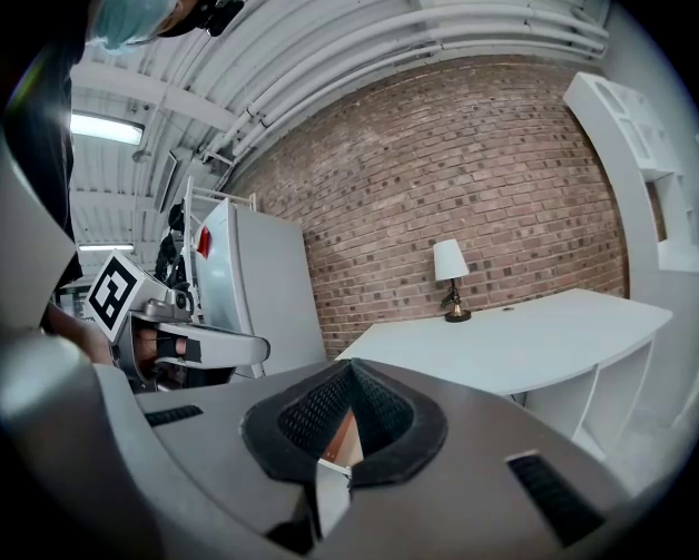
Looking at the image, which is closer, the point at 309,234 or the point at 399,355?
the point at 399,355

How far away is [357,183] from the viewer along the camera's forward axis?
102.4cm

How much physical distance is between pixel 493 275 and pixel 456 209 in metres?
0.406

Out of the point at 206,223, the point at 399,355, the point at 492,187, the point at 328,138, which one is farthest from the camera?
the point at 328,138

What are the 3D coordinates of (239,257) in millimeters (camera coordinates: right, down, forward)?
(-518, -103, 705)

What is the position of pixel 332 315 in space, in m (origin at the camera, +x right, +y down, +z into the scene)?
(-0.124, 0.256, 1.183)

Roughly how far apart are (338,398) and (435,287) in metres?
0.923

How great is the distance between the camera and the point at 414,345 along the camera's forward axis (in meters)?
0.623

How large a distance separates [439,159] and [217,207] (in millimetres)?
1255

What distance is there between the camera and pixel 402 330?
0.826m

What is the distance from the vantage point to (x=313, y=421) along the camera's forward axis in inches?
2.51

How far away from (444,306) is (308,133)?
5.704 feet

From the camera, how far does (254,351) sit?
0.460ft

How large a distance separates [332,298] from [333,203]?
680 millimetres

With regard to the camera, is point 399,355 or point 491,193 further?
point 491,193

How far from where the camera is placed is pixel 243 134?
117.7 cm

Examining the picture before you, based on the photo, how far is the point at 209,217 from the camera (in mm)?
733

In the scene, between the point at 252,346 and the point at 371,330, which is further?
the point at 371,330

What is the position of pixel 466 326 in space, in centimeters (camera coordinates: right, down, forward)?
(51.5, 20.7, 63.6)

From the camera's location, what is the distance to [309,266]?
1.242m

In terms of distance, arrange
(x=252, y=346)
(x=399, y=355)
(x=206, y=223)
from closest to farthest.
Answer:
(x=252, y=346)
(x=399, y=355)
(x=206, y=223)

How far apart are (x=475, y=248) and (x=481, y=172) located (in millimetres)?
448

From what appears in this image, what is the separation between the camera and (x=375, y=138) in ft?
3.073
